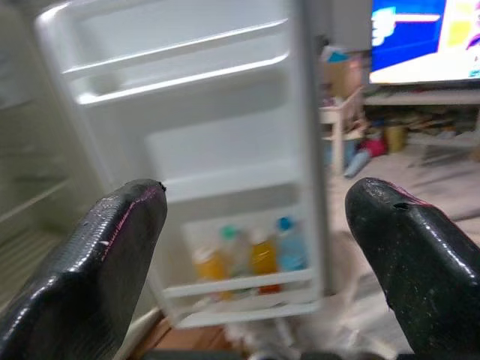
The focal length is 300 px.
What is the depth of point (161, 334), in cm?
81.1
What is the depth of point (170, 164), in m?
0.598
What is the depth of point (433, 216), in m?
0.071
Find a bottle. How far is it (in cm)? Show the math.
Pixel: (292, 254)
Edges: (278, 244), (303, 243)
Span in the image = sqrt((303 - 278)^2 + (244 - 243)^2) = 25 px
Real span: about 5.1 cm
Distance from the camera = focal length * real span / span in the image = 300 * 5.1 / 25 = 61.2 cm
